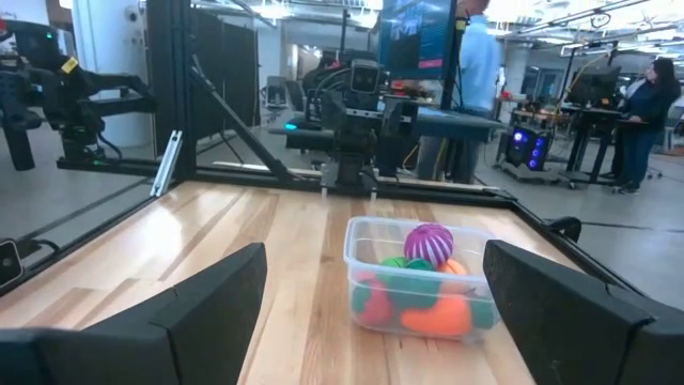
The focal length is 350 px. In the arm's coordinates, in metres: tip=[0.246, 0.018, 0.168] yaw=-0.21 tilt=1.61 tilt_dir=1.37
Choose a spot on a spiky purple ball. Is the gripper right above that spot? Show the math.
Spiky purple ball: at (429, 245)
Where the gripper would land: below the image
Gap right in the image ~ 0.096 m
Gap up in the image ~ 0.238 m
Image right, in the arm's axes = (cos(yaw), sin(yaw)) = (cos(-0.21), sin(-0.21)) = (0.978, -0.208)
Image up, in the arm's axes = (-sin(yaw), cos(yaw)) = (0.208, 0.978)
Move = gap right * image right + gap up * image up = 0.096 * (0.978, -0.208) + 0.238 * (0.208, 0.978) = (0.143, 0.213) m
Goal = tip + move = (0.246, 0.018) + (0.143, 0.213) = (0.389, 0.231) m
Length of the move = sqrt(0.143**2 + 0.213**2) = 0.257 m
Lined up (within 0.02 m)? 0.257 >= 0.02, so no
